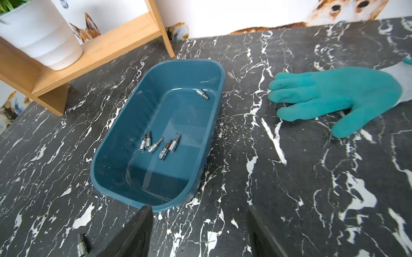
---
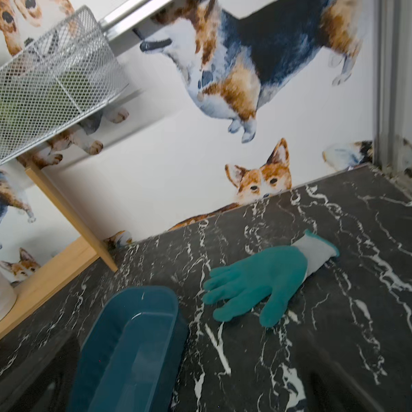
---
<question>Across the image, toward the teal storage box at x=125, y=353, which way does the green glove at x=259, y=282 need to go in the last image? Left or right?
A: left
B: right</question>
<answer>A: left</answer>
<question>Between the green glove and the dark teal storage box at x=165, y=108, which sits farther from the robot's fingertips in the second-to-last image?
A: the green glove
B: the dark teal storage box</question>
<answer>A: the green glove</answer>
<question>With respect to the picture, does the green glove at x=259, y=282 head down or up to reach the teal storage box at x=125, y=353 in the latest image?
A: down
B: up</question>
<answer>A: down</answer>
